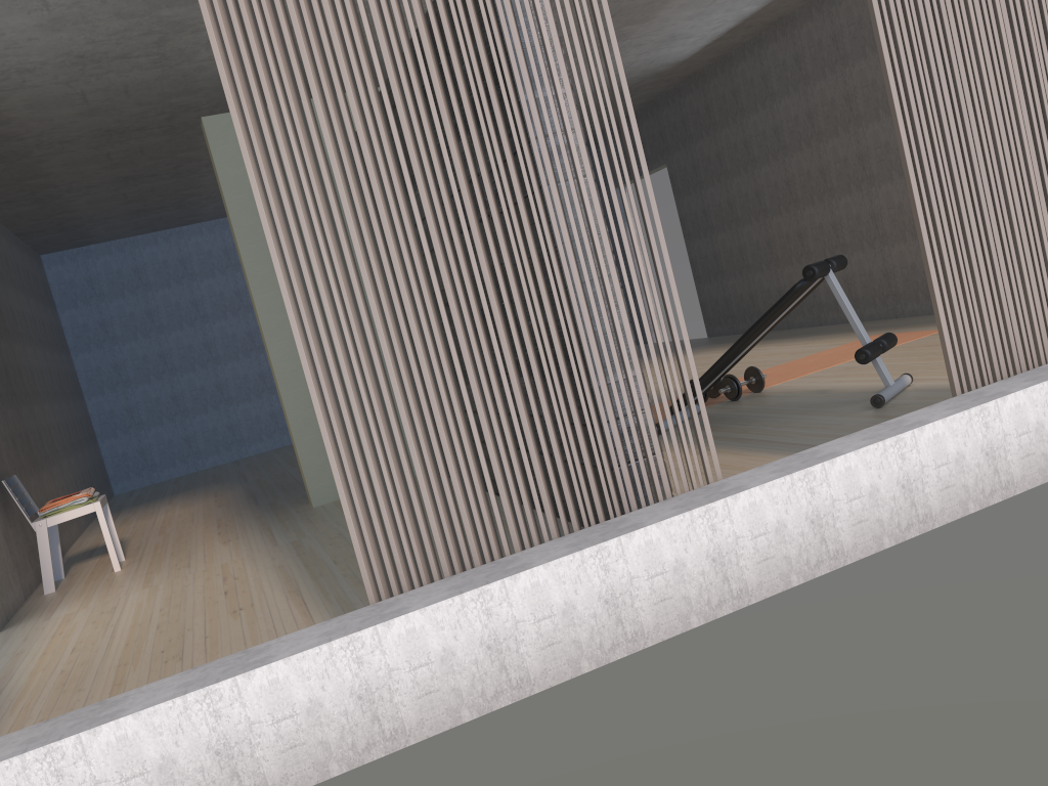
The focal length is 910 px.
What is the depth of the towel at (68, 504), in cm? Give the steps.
Edges: (38, 512), (98, 492)
Physical span: about 37.7 cm
Span in pixels = sqrt((98 - 38)^2 + (512 - 492)^2) = 63 px
Distance from the camera = focal length * physical span / span in pixels = 910 * 37.7 / 63 = 544.6 cm
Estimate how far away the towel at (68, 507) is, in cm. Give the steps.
Edges: (39, 515), (97, 498)
Physical span: about 36.1 cm
Span in pixels = sqrt((97 - 39)^2 + (515 - 498)^2) = 60 px
Distance from the camera = focal length * physical span / span in pixels = 910 * 36.1 / 60 = 547.5 cm
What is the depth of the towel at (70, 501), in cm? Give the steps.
Edges: (38, 510), (95, 492)
Physical span: about 35.7 cm
Span in pixels = sqrt((95 - 38)^2 + (510 - 492)^2) = 60 px
Distance from the camera = focal length * physical span / span in pixels = 910 * 35.7 / 60 = 541.5 cm
